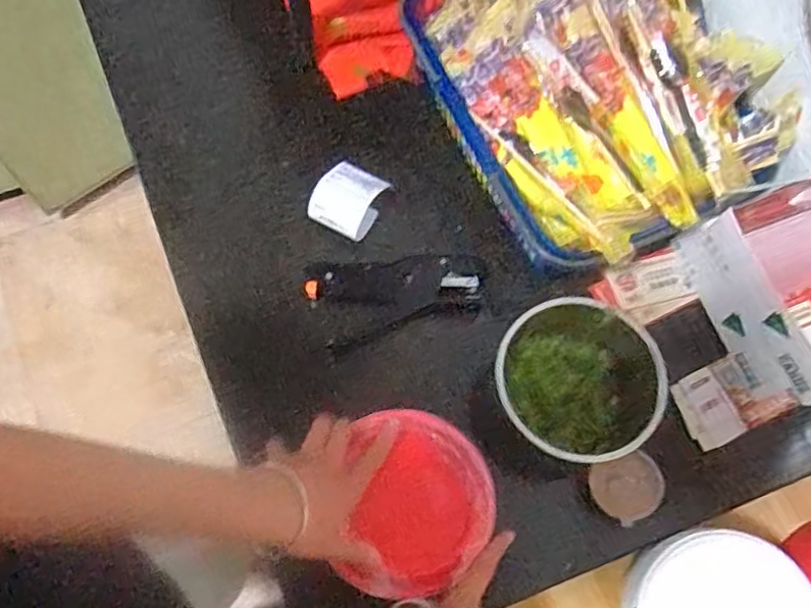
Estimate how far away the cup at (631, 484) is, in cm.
58.6
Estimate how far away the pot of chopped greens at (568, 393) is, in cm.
58.6
